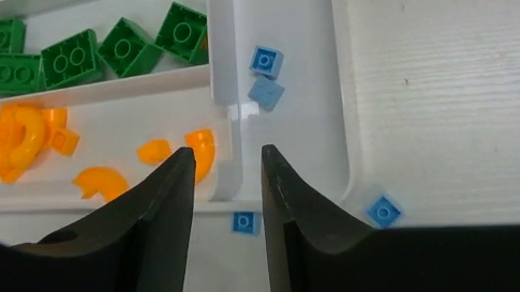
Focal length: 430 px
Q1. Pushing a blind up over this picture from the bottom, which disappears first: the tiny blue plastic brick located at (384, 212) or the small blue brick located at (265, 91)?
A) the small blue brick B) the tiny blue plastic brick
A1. B

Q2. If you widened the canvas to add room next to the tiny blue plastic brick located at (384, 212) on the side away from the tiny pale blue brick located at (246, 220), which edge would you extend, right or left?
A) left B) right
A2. B

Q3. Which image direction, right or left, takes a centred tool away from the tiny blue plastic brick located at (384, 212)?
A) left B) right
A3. A

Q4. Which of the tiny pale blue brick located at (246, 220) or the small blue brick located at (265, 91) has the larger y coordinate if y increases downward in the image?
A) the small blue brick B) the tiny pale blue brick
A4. B

